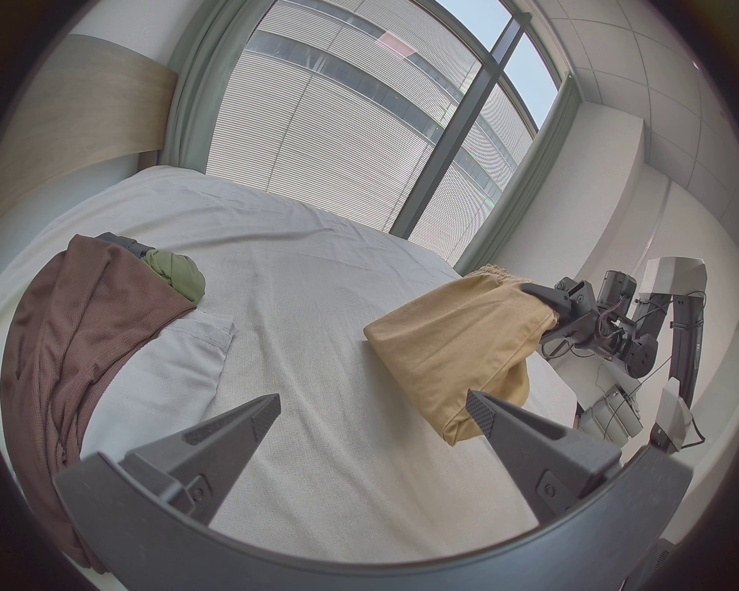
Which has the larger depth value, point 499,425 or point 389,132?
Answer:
Point 389,132
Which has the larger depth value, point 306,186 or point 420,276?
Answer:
Point 306,186
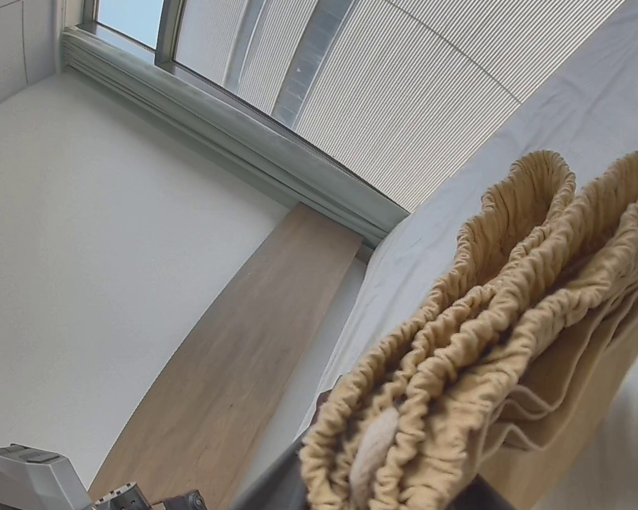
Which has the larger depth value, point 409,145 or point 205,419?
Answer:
Point 409,145
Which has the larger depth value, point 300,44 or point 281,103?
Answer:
Point 281,103
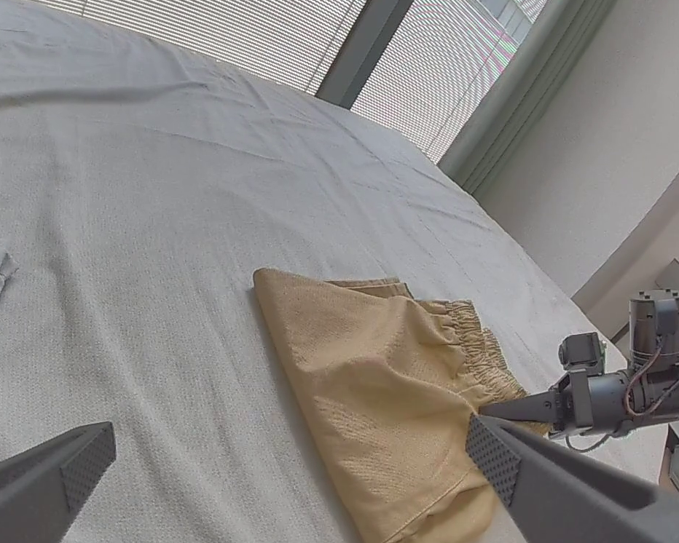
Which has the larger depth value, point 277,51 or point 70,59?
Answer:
Point 277,51
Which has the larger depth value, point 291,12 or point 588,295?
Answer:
Point 588,295
